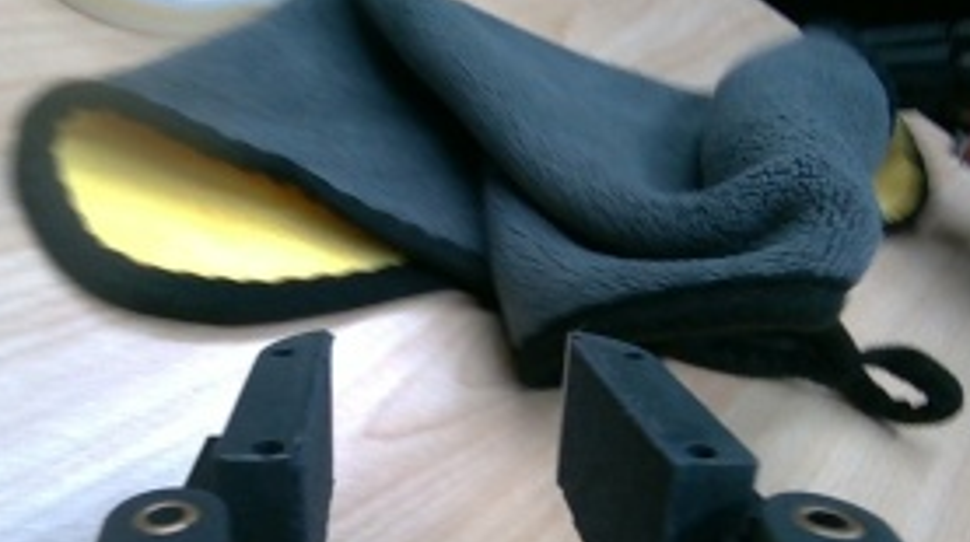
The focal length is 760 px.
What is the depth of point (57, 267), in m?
0.162
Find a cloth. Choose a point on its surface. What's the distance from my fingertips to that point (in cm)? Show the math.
Where the fingertips would meet: pixel (440, 404), depth ~ 11.4 cm
Cloth: pixel (646, 211), depth ~ 18.5 cm
Ahead = object depth - fingertip depth = 18.5 - 11.4 = 7.1 cm
Right of the fingertips ~ 5.7 cm
Down from the fingertips ~ -4.2 cm
Total distance = sqrt(ahead**2 + right**2 + down**2) = sqrt(7.1**2 + 5.7**2 + (-4.2)**2) = 10.0 cm
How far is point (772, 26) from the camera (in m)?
0.468
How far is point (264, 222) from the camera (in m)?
0.187
